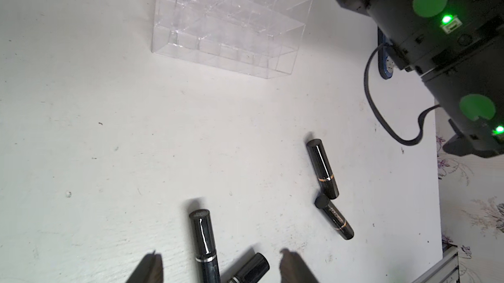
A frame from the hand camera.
| the black lipstick tube near <323, 203> ahead of fingertips along the gripper's axis (m) | 0.21 |
| the organizer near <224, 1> ahead of fingertips along the gripper's axis (m) | 0.25 |
| side shift to align with the black lipstick tube near <323, 203> (m) | 0.13 to the right |
| Own-frame vertical gripper shift toward the organizer | up |
